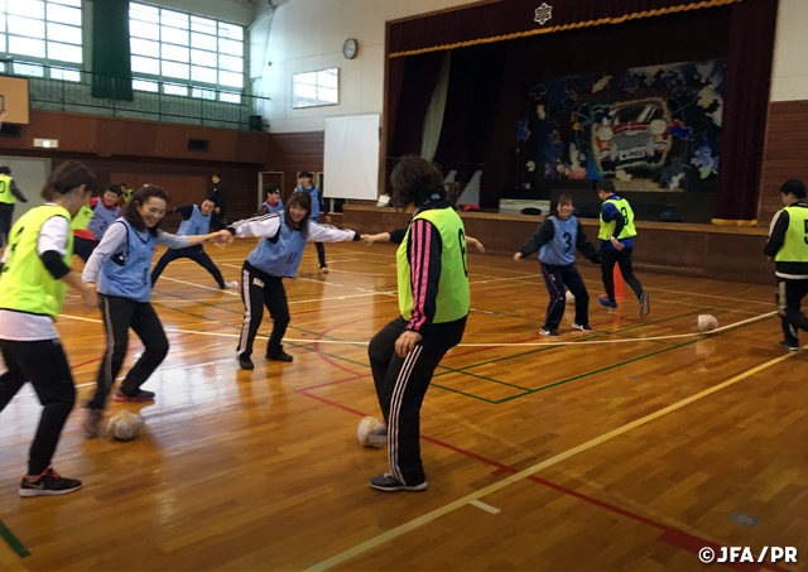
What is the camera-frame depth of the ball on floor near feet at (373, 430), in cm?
391.4
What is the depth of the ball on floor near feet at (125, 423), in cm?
390.0
